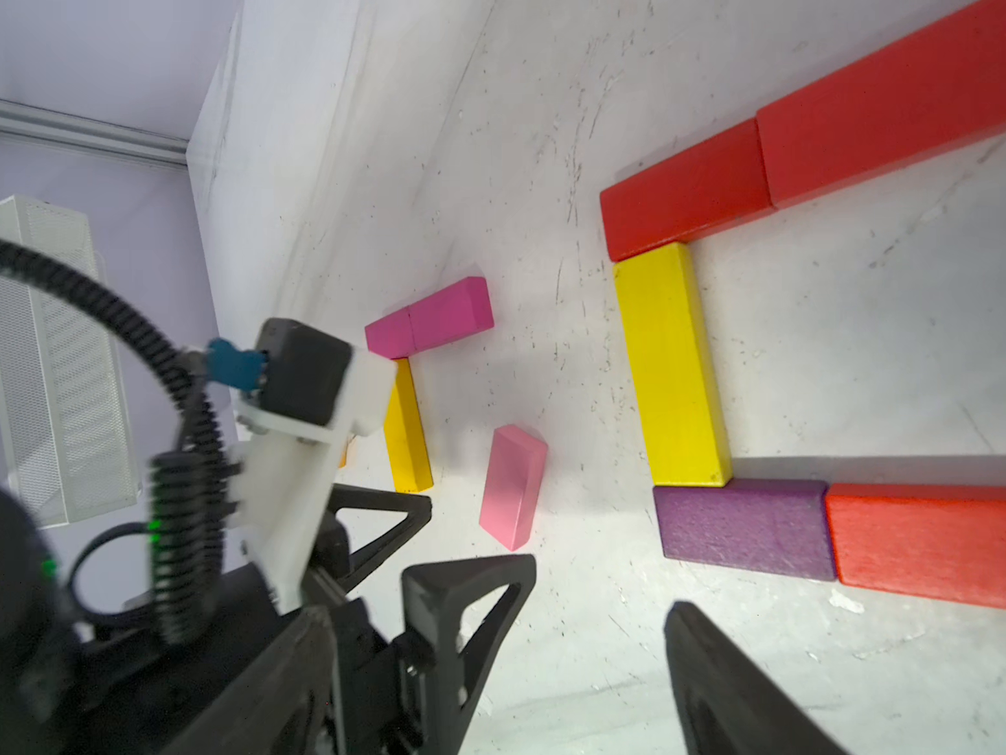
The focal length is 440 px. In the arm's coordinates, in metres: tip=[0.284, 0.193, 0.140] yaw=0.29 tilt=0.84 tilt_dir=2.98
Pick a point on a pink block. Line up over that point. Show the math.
Pink block: pixel (517, 457)
Where the gripper would land: (699, 488)
Gap right in the picture ≈ -0.100 m
Gap up in the picture ≈ -0.011 m (measured in the arm's xy plane; from this camera angle, the point appears above the landing spot)
Picture right, in the arm's axes = (cos(yaw), sin(yaw)) = (cos(0.29), sin(0.29)) = (0.958, 0.286)
Picture up, in the arm's axes = (-sin(yaw), cos(yaw)) = (-0.286, 0.958)
Move = gap right × picture right + gap up × picture up = -0.100 × (0.958, 0.286) + (-0.011) × (-0.286, 0.958) = (-0.093, -0.039) m
Goal = tip + move = (0.284, 0.193) + (-0.093, -0.039) = (0.191, 0.154) m
Length of the move = √((-0.093)² + (-0.039)²) = 0.101 m
Lined up to begin with (within 0.02 m)? 0.101 ≥ 0.02, so no
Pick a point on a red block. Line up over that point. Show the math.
Red block: pixel (962, 82)
Where the gripper would land: (699, 488)
Gap right in the picture ≈ 0.060 m
Gap up in the picture ≈ 0.121 m
Picture right, in the arm's axes = (cos(yaw), sin(yaw)) = (cos(0.29), sin(0.29)) = (0.958, 0.286)
Picture up, in the arm's axes = (-sin(yaw), cos(yaw)) = (-0.286, 0.958)
Move = gap right × picture right + gap up × picture up = 0.060 × (0.958, 0.286) + 0.121 × (-0.286, 0.958) = (0.023, 0.133) m
Goal = tip + move = (0.284, 0.193) + (0.023, 0.133) = (0.307, 0.326) m
Length of the move = √(0.023² + 0.133²) = 0.135 m
Lined up to begin with (within 0.02 m)? 0.135 ≥ 0.02, so no
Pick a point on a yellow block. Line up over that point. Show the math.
Yellow block: pixel (655, 279)
Where the gripper would land: (699, 488)
Gap right in the picture ≈ -0.022 m
Gap up in the picture ≈ 0.077 m
Picture right, in the arm's axes = (cos(yaw), sin(yaw)) = (cos(0.29), sin(0.29)) = (0.958, 0.286)
Picture up, in the arm's axes = (-sin(yaw), cos(yaw)) = (-0.286, 0.958)
Move = gap right × picture right + gap up × picture up = -0.022 × (0.958, 0.286) + 0.077 × (-0.286, 0.958) = (-0.043, 0.067) m
Goal = tip + move = (0.284, 0.193) + (-0.043, 0.067) = (0.241, 0.260) m
Length of the move = √((-0.043)² + 0.067²) = 0.080 m
Lined up to begin with (within 0.02 m)? 0.080 ≥ 0.02, so no
